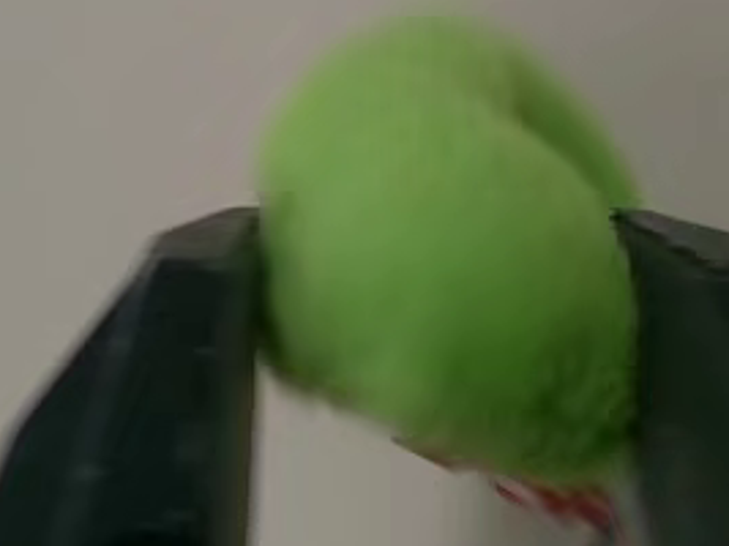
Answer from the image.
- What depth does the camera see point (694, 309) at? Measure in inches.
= 3.2
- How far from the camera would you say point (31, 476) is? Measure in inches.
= 2.8
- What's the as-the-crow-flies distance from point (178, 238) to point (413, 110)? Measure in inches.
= 0.9
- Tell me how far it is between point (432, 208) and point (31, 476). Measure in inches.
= 1.4
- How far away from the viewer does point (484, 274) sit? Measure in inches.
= 3.3
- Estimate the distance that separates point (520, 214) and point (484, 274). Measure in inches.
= 0.2
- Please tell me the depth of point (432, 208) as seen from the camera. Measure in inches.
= 3.3
